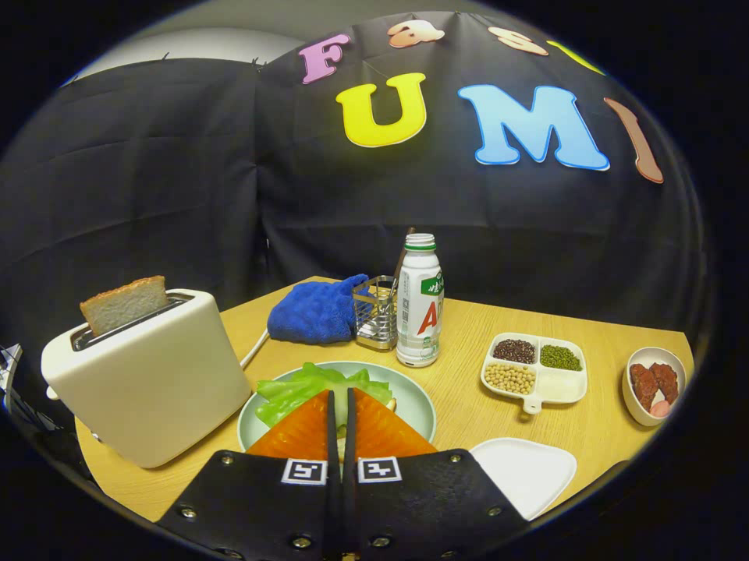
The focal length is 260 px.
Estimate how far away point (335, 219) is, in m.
0.824
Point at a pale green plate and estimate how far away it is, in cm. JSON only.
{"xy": [414, 406], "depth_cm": 24.7}
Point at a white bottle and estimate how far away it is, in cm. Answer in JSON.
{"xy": [420, 277], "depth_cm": 29.9}
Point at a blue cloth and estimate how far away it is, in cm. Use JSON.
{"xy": [310, 318], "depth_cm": 44.0}
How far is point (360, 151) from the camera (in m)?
0.677
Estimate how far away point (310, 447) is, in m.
0.080
